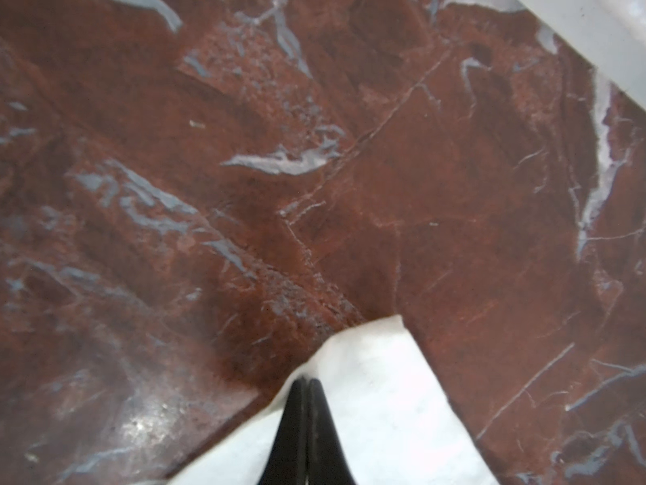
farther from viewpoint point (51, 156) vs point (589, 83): Point (589, 83).
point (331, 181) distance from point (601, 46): 12 cm.
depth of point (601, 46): 11 cm.
